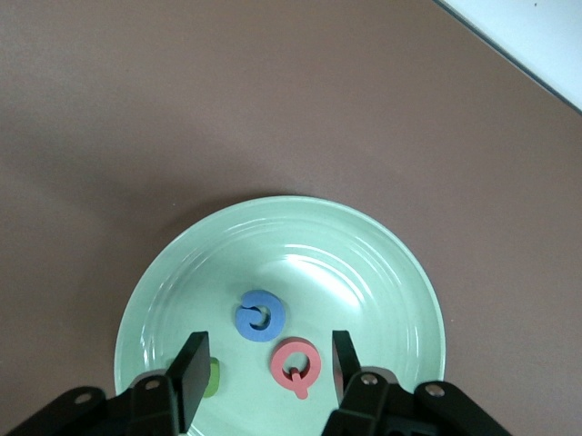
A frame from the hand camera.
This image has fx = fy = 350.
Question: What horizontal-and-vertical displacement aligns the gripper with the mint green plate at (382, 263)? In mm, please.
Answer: right by 67 mm, then up by 25 mm

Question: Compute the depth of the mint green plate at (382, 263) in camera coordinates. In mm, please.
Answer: approx. 220 mm

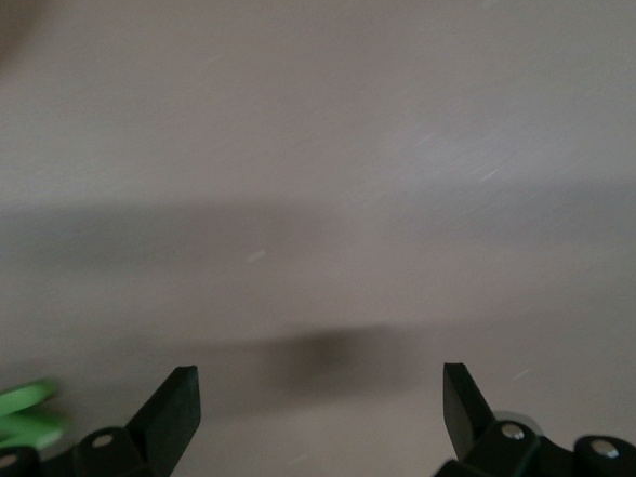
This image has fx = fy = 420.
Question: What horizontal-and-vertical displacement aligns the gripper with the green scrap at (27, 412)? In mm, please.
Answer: left by 138 mm, then down by 34 mm

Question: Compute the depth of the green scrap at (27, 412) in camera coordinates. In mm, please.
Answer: approx. 193 mm

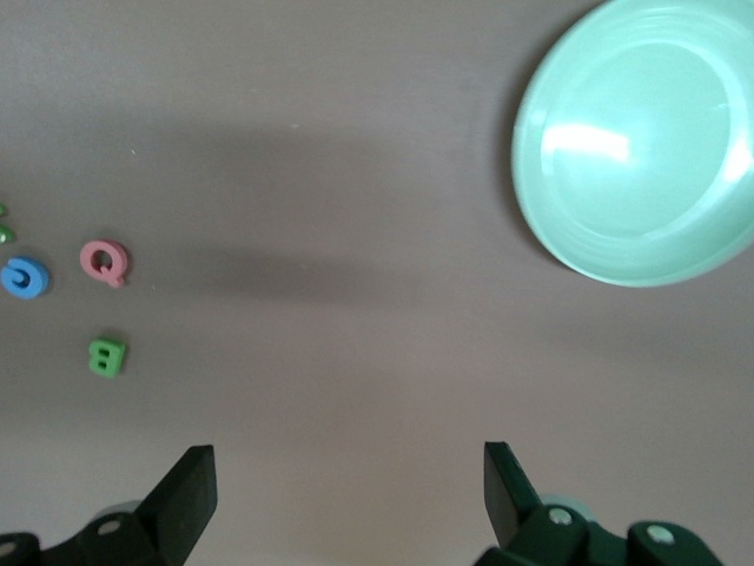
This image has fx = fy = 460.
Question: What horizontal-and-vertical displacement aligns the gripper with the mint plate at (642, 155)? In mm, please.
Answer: right by 203 mm, then up by 134 mm

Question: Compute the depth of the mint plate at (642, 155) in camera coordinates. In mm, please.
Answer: approx. 328 mm

